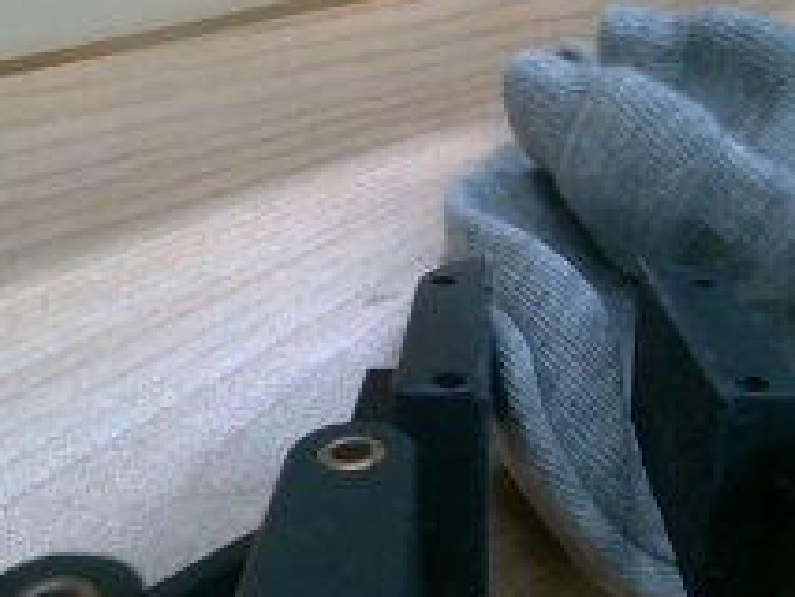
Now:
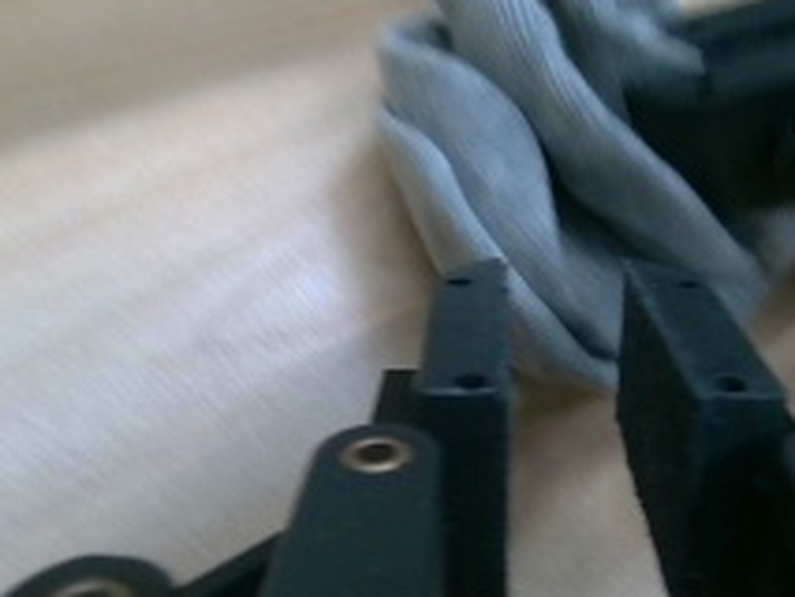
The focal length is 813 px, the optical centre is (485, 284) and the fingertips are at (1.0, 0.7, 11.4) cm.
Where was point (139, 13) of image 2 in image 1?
[146, 130]
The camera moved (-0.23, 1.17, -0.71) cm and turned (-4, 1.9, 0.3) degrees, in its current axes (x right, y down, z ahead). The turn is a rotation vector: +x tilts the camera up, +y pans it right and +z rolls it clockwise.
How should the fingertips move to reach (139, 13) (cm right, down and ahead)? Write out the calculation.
Same point in image 1: (146, 130)
Lens distortion: small
Without the rotation = (146, 130) rotated by (4, -1.9, -0.3) degrees = (107, 69)
Parallax in y = 69 - 13 = 56 px
Pixels from centre = 69 - 284 = -215 px
Depth = (focal length × move down - pixels from centre × move ahead) / parallax = (813 × 1.17 - (-215) × (-0.71)) / 56 = (951.21 - 152.65) / 56 = 798.56 / 56 = 14.3 cm
Right of the camera = (x - centre x) × depth / focal length = (139 - 485) × 14.3 / 813 = -6.1 cm
Down from the camera = (y - centre y) × depth / focal length = (13 - 284) × 14.3 / 813 = -4.8 cm
From the fingertips = (right, down, depth) - fingertips = (-6.1, -4.8, 14.3) - (1.0, 0.7, 11.4) = (-7.1, -5.5, 2.9) cm
Is that point where the fingertips would close? no
